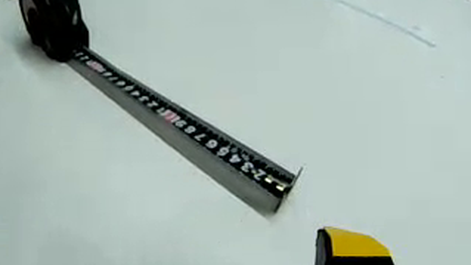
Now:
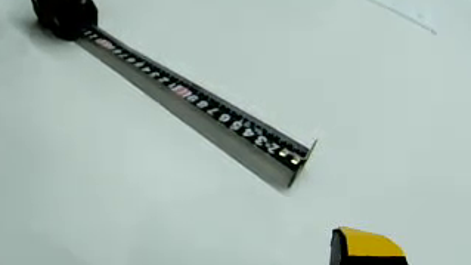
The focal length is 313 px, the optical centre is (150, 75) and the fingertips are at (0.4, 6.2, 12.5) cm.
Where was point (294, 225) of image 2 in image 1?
[280, 250]
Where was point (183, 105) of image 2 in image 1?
[172, 130]
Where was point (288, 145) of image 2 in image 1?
[274, 172]
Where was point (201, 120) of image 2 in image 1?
[189, 146]
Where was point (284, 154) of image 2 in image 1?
[269, 181]
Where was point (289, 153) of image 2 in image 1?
[274, 180]
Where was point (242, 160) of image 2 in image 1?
[229, 186]
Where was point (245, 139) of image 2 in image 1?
[232, 166]
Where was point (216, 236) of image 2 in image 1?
[201, 260]
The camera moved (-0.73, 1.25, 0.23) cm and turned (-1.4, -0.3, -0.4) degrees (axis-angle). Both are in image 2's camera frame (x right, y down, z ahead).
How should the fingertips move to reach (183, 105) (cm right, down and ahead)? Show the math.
Same point in image 1: (172, 130)
Lens distortion: small
With the camera's turn undone = (172, 130) rotated by (1.4, 0.3, 0.4) degrees = (173, 122)
Shift in y = 122 − 105 = 17 px
Pixels from centre = 122 − 75 = 47 px
Depth = (focal length × move down − pixels from centre × move ahead) ÷ shift = (313 × 1.25 − 47 × 0.23) ÷ 17 = (391.25 − 10.81) ÷ 17 = 380.44 ÷ 17 = 22.4 cm
Right of the camera = (x − centre x) × depth ÷ focal length = (183 − 150) × 22.4 ÷ 313 = 2.4 cm
Down from the camera = (y − centre y) × depth ÷ focal length = (105 − 75) × 22.4 ÷ 313 = 2.1 cm
From the fingertips = (right, down, depth) − fingertips = (2.4, 2.1, 22.4) − (0.4, 6.2, 12.5) = (2.0, -4.1, 9.9) cm
Between the fingers? no
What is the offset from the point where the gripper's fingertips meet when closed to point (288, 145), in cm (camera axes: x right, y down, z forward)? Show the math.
Same point in image 1: (274, 172)
Lens distortion: too large to triangulate
Depth ≈ 17.6 cm
Right of the camera ≈ 8.5 cm
Down from the camera ≈ 4.3 cm
From the fingertips = (right, down, depth) − fingertips = (8.5, 4.3, 17.6) − (0.4, 6.2, 12.5) = (8.1, -1.9, 5.1) cm
Between the fingers? no
